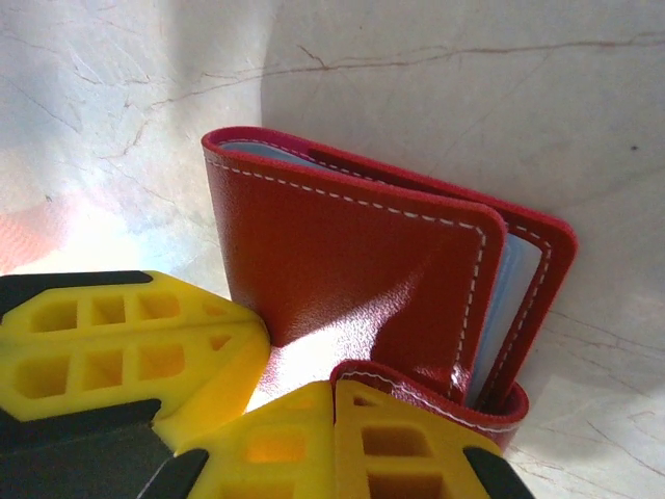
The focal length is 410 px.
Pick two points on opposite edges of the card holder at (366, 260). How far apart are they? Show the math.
True span ≈ 7.5 cm
Opposite edges: (222, 249), (530, 343)
Span in pixels = √((530 - 222)² + (343 - 249)²) = 322 px
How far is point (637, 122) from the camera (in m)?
0.061
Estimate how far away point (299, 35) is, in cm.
8.5
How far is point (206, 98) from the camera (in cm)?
10.8
